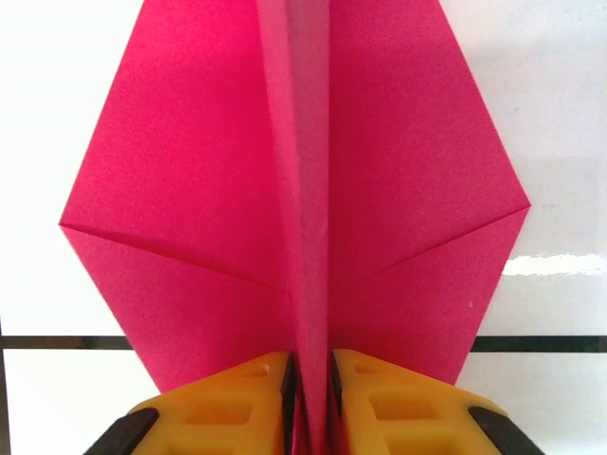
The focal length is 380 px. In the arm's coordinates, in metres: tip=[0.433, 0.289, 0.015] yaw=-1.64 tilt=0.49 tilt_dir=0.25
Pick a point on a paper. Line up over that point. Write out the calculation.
Paper: pixel (351, 237)
Going straight down, the gripper lands at: (311, 369)
Error right in the picture ~ 0.011 m
Error up in the picture ~ 0.033 m
Picture right, in the arm's axes = (cos(yaw), sin(yaw)) = (cos(-1.64), sin(-1.64)) = (-0.069, -0.998)
Picture up, in the arm's axes = (-sin(yaw), cos(yaw)) = (0.998, -0.069)
Move = error right * picture right + error up * picture up = 0.011 * (-0.069, -0.998) + 0.033 * (0.998, -0.069) = (0.032, -0.013) m
New position = tip + move = (0.433, 0.289) + (0.032, -0.013) = (0.465, 0.276) m
Length of the move = sqrt(0.032**2 + (-0.013)**2) = 0.035 m
Lined up before the move (within 0.02 m)? 0.035 >= 0.02, so no
